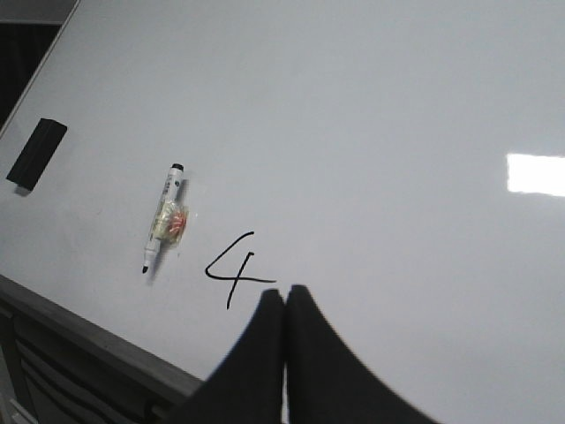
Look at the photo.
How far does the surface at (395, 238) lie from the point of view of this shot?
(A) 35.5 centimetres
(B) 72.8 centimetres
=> A
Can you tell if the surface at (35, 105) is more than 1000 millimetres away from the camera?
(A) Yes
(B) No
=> B
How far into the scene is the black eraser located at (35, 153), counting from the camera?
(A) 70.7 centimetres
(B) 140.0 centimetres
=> A
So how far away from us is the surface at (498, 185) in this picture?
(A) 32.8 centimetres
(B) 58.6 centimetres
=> A
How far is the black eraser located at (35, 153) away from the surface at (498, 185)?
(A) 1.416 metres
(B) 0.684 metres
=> B
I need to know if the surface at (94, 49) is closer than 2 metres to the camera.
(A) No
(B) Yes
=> B
